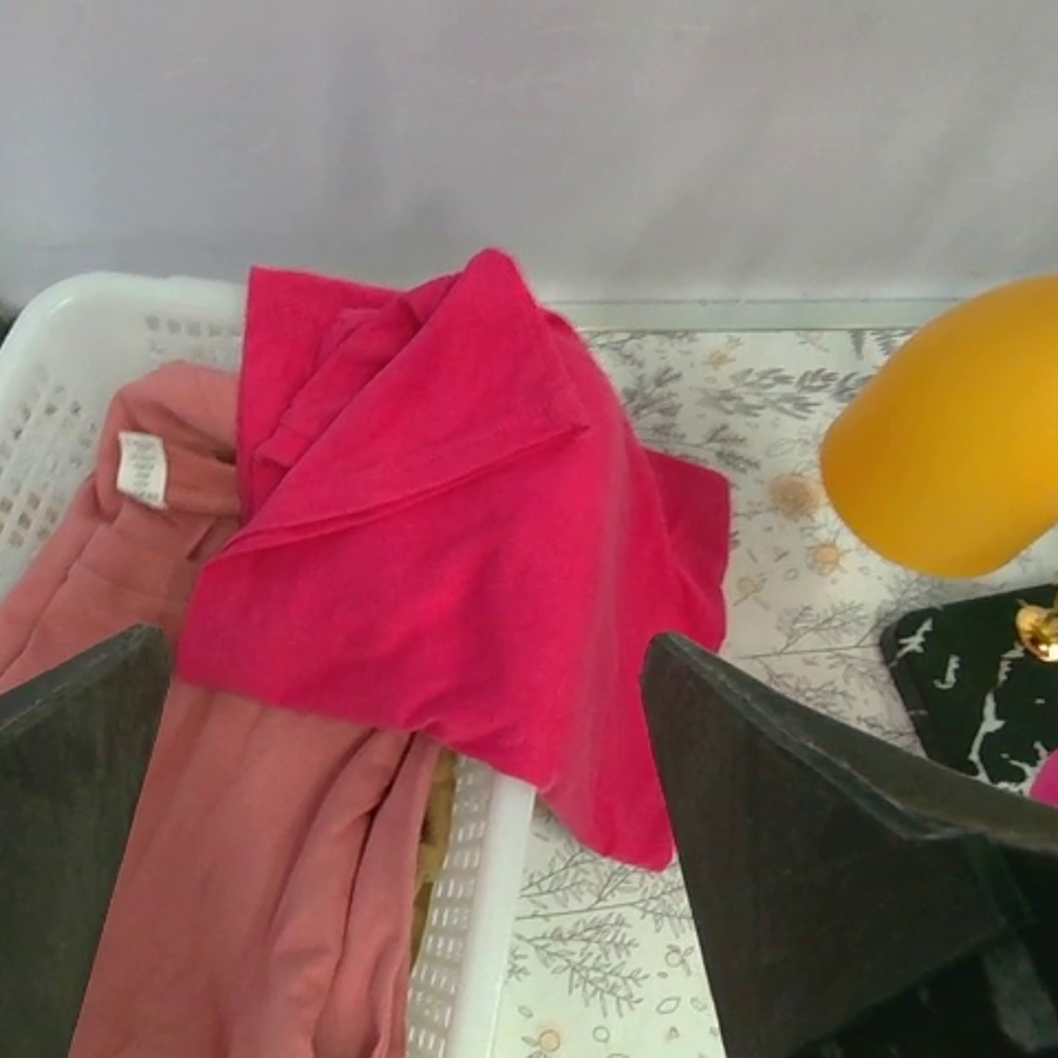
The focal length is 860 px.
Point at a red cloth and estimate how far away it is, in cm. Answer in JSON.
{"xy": [461, 560], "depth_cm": 33.7}
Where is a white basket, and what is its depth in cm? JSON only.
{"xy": [9, 472], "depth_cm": 38.5}
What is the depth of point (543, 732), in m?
0.30
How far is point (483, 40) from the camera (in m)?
0.38
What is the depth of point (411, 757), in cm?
35.2
